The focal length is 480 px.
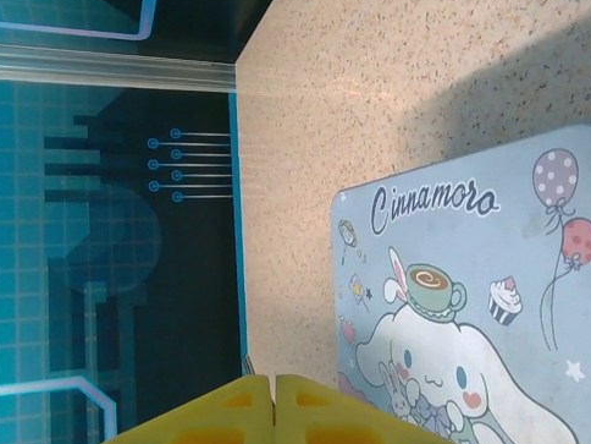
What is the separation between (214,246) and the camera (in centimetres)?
82.0

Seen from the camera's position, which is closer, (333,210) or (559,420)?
(559,420)

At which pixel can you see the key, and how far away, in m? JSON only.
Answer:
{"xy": [246, 363], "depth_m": 0.770}

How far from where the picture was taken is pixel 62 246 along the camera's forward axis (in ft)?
2.40

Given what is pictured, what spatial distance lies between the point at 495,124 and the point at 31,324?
70.6 centimetres

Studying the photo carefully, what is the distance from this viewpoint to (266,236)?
2.102 feet

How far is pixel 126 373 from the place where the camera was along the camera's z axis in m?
0.75

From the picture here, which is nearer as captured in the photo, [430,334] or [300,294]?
[430,334]

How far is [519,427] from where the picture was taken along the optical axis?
0.16 meters

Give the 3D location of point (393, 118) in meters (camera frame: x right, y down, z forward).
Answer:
(0.072, -0.077, 0.357)

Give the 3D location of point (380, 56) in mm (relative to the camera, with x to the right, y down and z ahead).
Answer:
(65, -127, 372)

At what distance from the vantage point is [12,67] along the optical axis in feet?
2.35

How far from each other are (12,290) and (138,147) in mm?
297

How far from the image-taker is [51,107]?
0.74 meters

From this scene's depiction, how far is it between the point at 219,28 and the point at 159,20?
88 millimetres

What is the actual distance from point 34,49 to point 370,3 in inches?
22.70

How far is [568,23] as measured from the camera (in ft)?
0.73

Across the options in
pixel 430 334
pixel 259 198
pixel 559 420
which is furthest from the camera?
pixel 259 198
